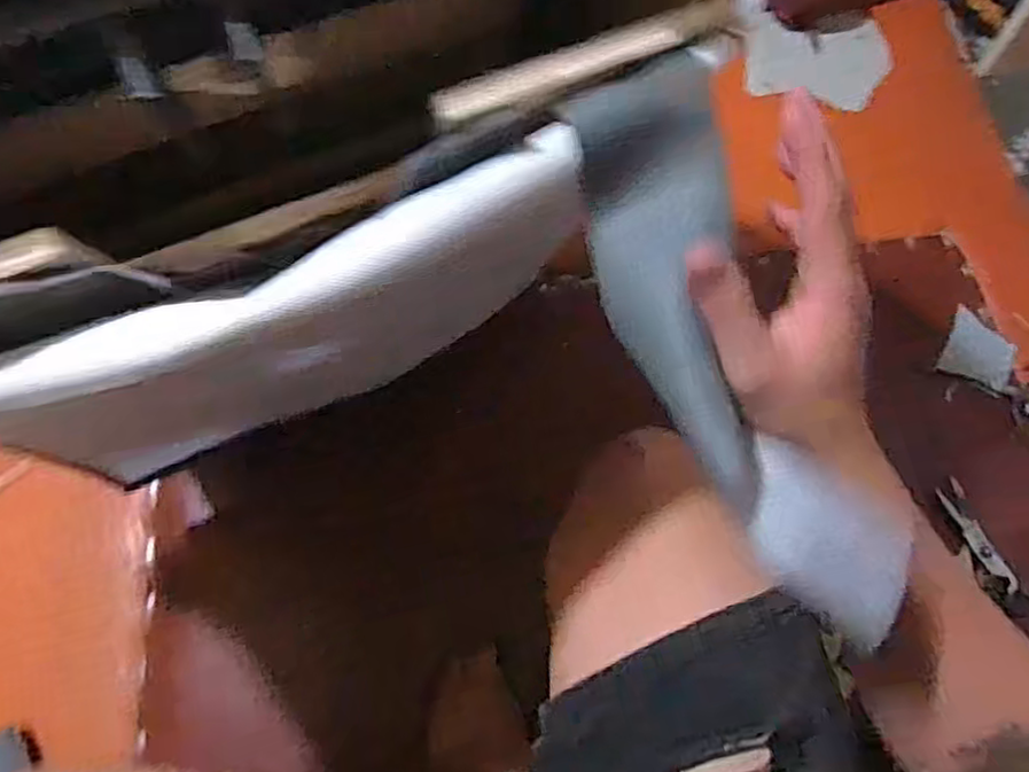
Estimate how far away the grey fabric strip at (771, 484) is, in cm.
35.1
